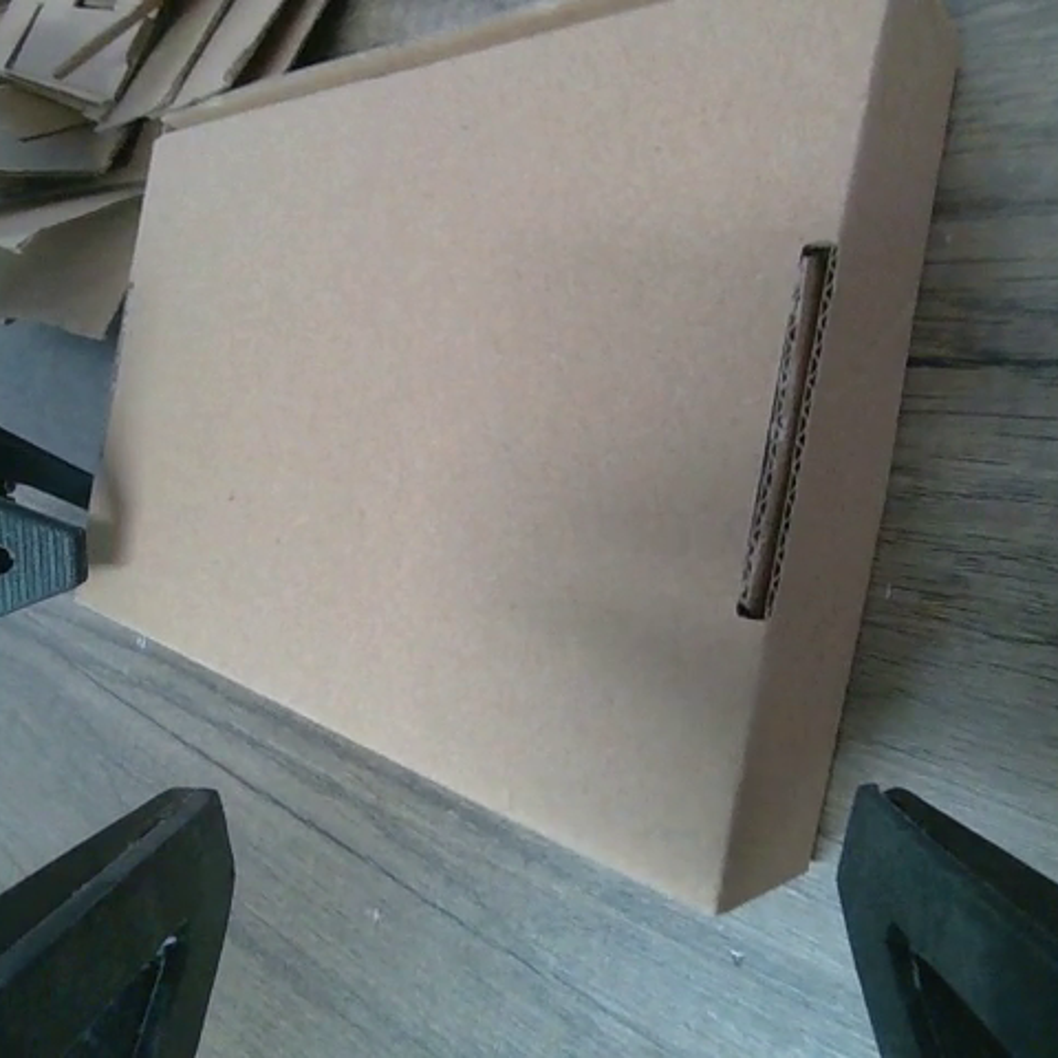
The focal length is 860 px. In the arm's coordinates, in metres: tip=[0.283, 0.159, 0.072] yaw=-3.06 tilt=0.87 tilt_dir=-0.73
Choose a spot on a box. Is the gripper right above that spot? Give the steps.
Box: pixel (519, 314)
Going straight down, the gripper lands at: (669, 805)
Gap right in the image ≈ -0.024 m
Gap up in the image ≈ 0.075 m
Image right, in the arm's axes = (cos(yaw), sin(yaw)) = (cos(-3.06), sin(-3.06)) = (-0.997, -0.082)
Image up, in the arm's axes = (-sin(yaw), cos(yaw)) = (0.082, -0.997)
Move = gap right × image right + gap up × image up = -0.024 × (-0.997, -0.082) + 0.075 × (0.082, -0.997) = (0.030, -0.073) m
Goal = tip + move = (0.283, 0.159) + (0.030, -0.073) = (0.313, 0.086) m
Length of the move = √(0.030² + (-0.073)²) = 0.079 m
Lined up (within 0.02 m)? 0.079 ≥ 0.02, so no
